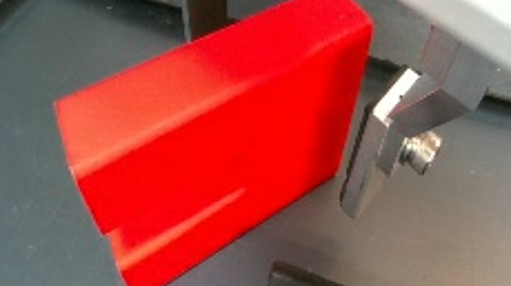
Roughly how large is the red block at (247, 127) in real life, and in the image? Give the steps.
Actual size ≈ 9.7 cm
Edge pixels: (87, 205), (361, 72)
Size in pixels = √((361 − 87)² + (205 − 72)²) = 305 px
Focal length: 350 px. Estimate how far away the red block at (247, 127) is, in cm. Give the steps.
Depth = focal length × actual size ÷ size in pixels = 350 × 9.7 ÷ 305 = 11.1 cm
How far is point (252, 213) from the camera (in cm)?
14.5
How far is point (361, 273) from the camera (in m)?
0.143
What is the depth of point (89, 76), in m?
0.197
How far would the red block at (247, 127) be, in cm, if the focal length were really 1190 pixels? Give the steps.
Depth = focal length × actual size ÷ size in pixels = 1190 × 9.7 ÷ 305 = 37.8 cm
